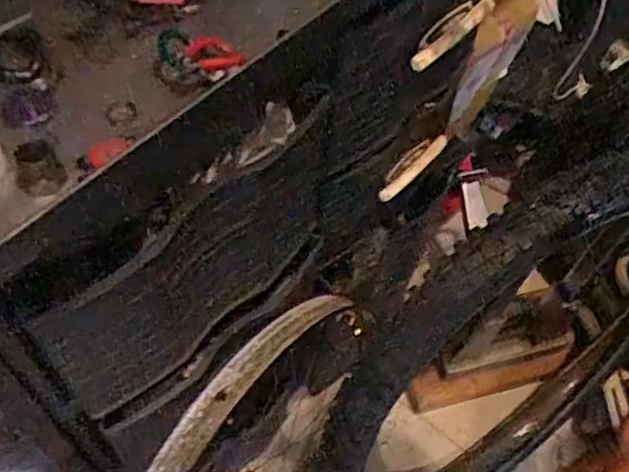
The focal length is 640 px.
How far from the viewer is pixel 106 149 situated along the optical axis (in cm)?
40.8

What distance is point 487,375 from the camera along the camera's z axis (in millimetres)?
1218

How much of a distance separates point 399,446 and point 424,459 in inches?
2.16

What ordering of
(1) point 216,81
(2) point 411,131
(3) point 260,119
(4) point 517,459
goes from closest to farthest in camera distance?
(1) point 216,81 < (3) point 260,119 < (2) point 411,131 < (4) point 517,459

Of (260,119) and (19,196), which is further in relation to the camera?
(260,119)

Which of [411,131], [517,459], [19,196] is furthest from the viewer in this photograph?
[517,459]

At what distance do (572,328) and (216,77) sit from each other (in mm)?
974

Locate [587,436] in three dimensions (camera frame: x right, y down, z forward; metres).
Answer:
(0.498, 0.365, 1.133)

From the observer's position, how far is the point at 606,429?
1133 millimetres

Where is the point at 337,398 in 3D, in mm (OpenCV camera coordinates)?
(34, 240, 927)

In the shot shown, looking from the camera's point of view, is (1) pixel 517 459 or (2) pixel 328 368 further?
(1) pixel 517 459

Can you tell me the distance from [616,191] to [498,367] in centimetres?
39.3

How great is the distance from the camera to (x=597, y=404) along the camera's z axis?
1.14 metres

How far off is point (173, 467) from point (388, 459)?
2.260ft

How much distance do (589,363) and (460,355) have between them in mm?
234

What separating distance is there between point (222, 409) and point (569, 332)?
833mm

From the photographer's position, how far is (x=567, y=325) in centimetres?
118.1

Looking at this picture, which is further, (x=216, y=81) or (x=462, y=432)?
(x=462, y=432)

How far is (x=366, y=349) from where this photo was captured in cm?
93.1

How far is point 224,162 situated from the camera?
0.51 metres

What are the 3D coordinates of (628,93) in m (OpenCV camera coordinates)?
(0.543, -0.243, 1.127)

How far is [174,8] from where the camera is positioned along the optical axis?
0.49 m

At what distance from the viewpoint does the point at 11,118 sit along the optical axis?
0.43 metres
